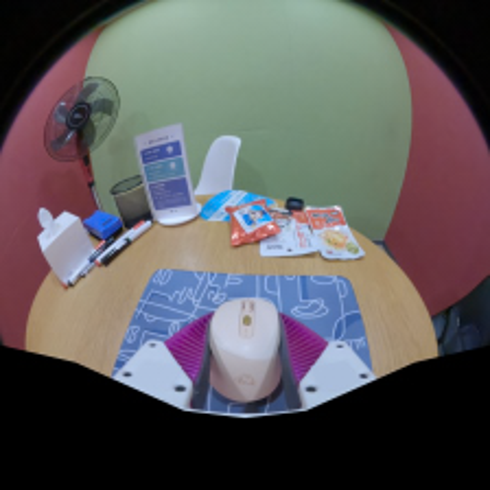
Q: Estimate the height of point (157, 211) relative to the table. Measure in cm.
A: Around 3.0 centimeters.
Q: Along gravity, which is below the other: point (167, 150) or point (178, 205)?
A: Point (178, 205).
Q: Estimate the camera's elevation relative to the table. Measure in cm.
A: Around 21.1 centimeters.
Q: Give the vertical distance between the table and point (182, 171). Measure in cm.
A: Around 10.7 centimeters.
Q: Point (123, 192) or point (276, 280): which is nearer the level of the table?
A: Point (276, 280).
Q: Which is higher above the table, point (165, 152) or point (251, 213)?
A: Point (165, 152).
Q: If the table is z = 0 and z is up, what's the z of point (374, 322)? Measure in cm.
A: Around 0.0 centimeters.
